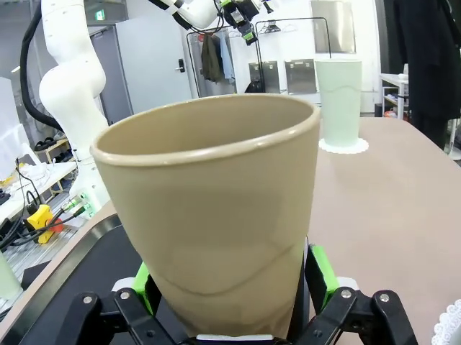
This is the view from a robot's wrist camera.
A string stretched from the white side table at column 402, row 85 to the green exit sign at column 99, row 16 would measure 4364 millimeters.
